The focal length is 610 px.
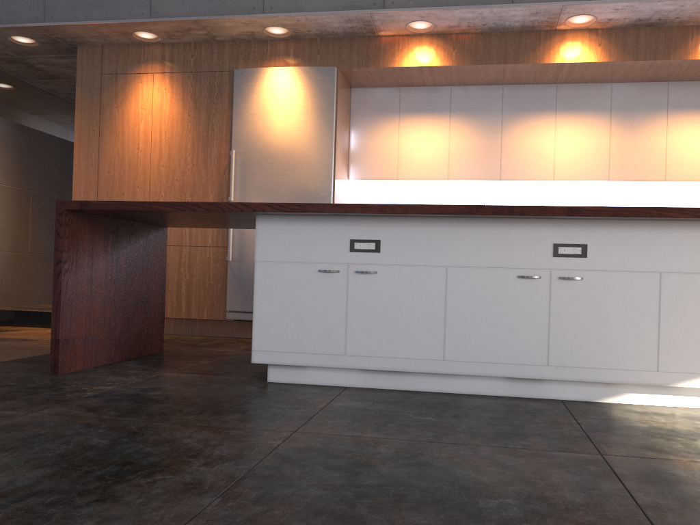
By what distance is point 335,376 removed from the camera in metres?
3.26

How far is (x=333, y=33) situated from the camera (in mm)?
5303

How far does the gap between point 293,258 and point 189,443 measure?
1.35m

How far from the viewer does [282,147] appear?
212 inches

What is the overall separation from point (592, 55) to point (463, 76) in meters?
1.11

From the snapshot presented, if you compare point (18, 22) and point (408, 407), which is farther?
point (18, 22)

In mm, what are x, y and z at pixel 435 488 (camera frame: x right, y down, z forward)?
(170, 599, 1706)

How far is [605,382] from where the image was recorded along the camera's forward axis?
2980mm

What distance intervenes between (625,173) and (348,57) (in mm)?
2715

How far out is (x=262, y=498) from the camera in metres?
1.59

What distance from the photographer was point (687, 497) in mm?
1692

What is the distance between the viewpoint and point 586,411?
2.81m

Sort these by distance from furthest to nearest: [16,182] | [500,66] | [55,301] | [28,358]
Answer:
[16,182]
[500,66]
[28,358]
[55,301]

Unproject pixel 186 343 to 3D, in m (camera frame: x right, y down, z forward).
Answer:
(-1.56, 0.56, 4.98)

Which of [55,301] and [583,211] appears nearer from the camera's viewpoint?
[583,211]

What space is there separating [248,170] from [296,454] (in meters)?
3.89

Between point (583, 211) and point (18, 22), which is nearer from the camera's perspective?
point (583, 211)

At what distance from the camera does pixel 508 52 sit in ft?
16.9

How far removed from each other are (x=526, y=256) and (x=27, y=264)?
234 inches

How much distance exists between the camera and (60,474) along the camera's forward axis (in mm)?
1723

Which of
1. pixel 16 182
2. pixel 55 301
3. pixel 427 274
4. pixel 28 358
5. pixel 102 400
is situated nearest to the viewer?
pixel 102 400

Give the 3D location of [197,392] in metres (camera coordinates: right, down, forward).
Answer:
(-0.88, 0.57, 2.97)

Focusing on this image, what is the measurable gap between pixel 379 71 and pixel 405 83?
0.38 meters
